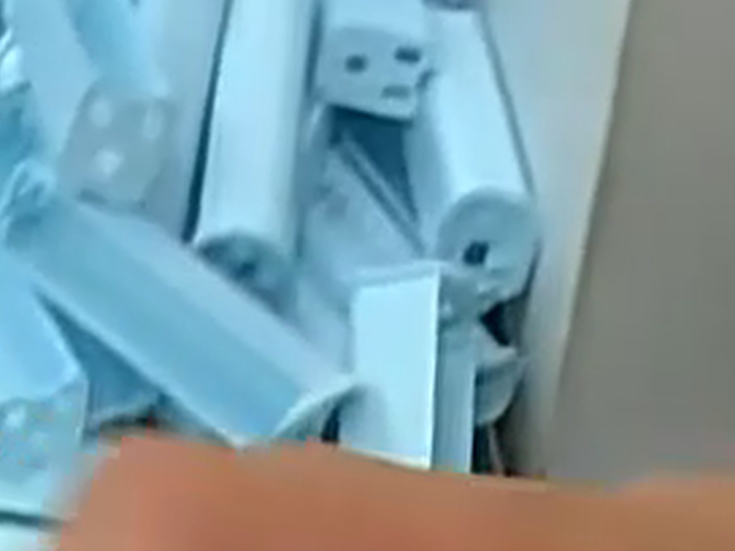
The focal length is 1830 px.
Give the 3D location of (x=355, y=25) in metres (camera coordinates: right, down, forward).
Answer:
(-0.004, -0.073, 0.535)

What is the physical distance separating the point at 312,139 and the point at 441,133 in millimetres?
41

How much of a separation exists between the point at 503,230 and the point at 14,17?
16.0 centimetres

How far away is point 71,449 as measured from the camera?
1.528ft

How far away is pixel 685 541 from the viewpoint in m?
0.227

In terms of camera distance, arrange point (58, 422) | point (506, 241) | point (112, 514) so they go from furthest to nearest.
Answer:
point (506, 241) → point (58, 422) → point (112, 514)

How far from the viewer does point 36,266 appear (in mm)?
472

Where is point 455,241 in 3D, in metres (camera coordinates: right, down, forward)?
(0.024, -0.009, 0.508)

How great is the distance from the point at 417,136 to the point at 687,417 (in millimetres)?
119

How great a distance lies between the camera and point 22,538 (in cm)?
46.0

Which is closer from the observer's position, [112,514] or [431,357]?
[112,514]

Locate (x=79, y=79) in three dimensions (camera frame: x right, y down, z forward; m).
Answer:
(-0.074, -0.051, 0.471)

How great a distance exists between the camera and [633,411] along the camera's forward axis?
0.498 metres

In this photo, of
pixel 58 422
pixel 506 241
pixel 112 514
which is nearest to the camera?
pixel 112 514

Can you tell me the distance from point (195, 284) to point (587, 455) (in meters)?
0.117

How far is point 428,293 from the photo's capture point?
1.609 feet

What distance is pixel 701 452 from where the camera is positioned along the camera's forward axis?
508 millimetres

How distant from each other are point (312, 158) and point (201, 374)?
10.8 cm

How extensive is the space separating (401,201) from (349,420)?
0.100 m

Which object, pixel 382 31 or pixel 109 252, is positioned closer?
pixel 109 252

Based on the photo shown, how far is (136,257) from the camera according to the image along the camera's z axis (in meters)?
0.470

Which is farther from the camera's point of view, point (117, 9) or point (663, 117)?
point (117, 9)

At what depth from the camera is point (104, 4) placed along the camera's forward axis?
51.6cm
